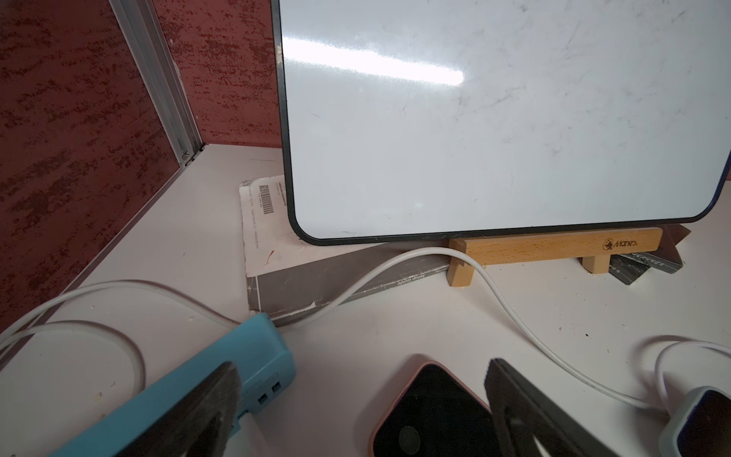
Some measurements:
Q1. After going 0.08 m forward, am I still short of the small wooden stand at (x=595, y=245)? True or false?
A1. true

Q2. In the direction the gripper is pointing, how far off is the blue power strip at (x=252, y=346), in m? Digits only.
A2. 0.041

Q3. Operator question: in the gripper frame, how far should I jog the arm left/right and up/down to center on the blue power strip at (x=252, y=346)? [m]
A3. left by 0.064, down by 0.038

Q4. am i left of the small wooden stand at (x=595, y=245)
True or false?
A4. true

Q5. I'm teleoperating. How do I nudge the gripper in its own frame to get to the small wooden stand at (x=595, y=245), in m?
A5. right by 0.202, down by 0.026, forward by 0.129

